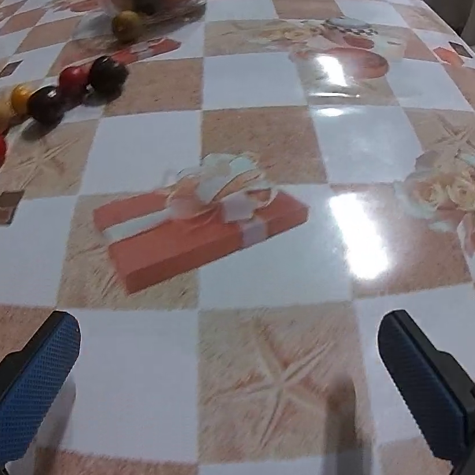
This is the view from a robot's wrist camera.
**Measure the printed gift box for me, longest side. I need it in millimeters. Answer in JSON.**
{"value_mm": 86}

